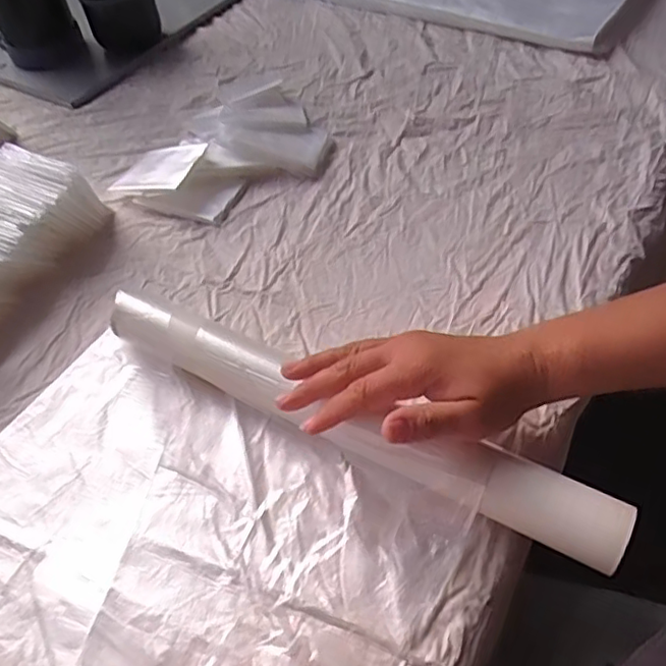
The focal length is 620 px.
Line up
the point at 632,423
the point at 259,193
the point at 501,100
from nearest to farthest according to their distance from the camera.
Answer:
the point at 632,423 → the point at 259,193 → the point at 501,100

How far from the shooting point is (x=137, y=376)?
0.451 metres

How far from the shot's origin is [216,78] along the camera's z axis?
28.15 inches

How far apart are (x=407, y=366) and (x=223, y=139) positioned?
1.156 ft

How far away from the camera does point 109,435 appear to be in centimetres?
42.3

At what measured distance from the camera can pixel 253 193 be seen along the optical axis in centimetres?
57.8

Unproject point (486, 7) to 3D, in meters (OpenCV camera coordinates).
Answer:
(0.179, -0.380, 0.719)

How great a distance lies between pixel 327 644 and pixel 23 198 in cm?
41.5

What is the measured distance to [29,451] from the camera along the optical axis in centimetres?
42.1

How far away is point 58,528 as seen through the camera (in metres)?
0.384

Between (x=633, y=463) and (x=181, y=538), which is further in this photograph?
(x=633, y=463)

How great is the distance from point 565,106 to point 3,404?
0.576m

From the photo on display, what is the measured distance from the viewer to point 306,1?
828 millimetres

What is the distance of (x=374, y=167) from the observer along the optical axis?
1.927 feet

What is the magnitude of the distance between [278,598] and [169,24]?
0.886 metres

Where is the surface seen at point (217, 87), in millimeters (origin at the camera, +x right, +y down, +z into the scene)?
(-130, -277, 695)

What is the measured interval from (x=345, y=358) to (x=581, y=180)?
323 millimetres

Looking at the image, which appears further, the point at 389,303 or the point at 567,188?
the point at 567,188

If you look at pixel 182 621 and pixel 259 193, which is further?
pixel 259 193

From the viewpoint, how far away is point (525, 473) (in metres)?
0.349

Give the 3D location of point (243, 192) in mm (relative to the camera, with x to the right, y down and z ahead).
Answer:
(-84, -131, 578)

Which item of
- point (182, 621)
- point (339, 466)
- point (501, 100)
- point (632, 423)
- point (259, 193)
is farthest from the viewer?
point (501, 100)

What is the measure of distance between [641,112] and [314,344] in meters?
0.423
